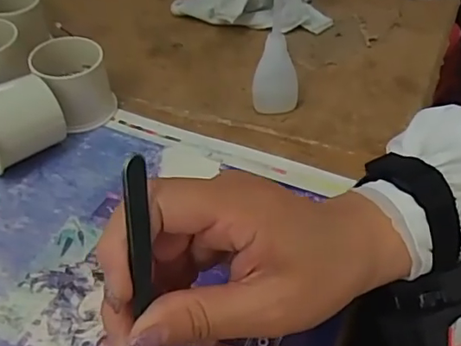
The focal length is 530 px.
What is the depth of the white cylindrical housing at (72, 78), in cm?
39.6
